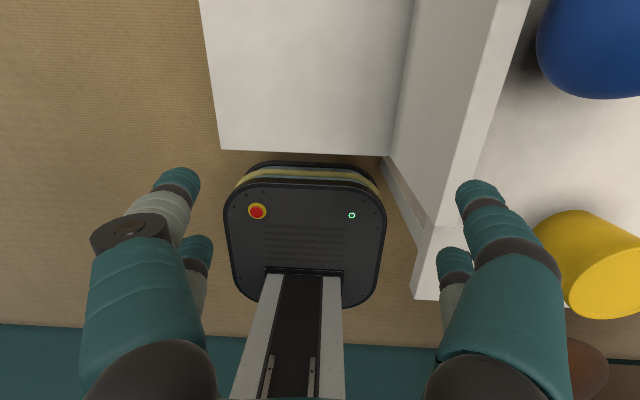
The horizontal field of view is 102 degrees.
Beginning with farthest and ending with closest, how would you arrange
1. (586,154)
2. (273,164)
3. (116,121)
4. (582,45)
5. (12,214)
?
(12,214)
(116,121)
(273,164)
(586,154)
(582,45)

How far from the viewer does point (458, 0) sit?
0.255 m

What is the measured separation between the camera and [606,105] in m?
0.269

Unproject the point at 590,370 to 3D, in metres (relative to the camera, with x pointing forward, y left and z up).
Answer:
(0.863, -0.904, -0.570)

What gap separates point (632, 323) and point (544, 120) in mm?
1569

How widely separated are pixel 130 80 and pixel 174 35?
0.647ft

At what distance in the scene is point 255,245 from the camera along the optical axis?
718mm

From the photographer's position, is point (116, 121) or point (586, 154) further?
point (116, 121)

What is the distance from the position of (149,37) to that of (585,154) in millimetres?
959

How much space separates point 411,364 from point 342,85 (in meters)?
1.287

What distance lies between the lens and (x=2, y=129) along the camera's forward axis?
84.7 cm

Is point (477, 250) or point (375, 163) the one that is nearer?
point (477, 250)

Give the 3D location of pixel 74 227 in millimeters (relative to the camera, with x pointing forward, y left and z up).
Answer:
(1022, 971, -109)

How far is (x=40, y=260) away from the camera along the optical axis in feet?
3.646

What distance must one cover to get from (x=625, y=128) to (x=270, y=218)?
619mm

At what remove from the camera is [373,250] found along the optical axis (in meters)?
0.710

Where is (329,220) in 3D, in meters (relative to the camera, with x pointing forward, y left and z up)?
(0.671, -0.025, -0.053)

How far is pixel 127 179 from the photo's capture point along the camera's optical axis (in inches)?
35.97

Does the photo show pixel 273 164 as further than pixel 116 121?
No

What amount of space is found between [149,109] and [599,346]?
2136 mm

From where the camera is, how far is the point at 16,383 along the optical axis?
1086 mm

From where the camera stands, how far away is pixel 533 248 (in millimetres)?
68

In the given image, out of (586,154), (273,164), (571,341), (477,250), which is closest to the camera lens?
(477,250)
